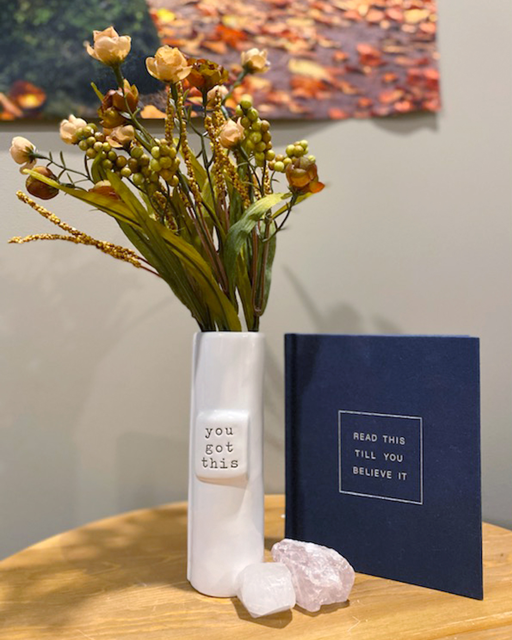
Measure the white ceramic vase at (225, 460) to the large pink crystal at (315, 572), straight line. about 94 millimeters
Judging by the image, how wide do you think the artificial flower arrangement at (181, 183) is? about 193 millimeters
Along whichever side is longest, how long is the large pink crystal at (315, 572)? about 59 millimeters
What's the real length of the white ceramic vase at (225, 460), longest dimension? about 180 millimeters
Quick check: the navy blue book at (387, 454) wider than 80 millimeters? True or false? true
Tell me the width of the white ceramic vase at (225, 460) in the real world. about 49 millimeters
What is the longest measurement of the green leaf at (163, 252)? about 178 millimeters
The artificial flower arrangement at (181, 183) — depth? about 601 millimeters
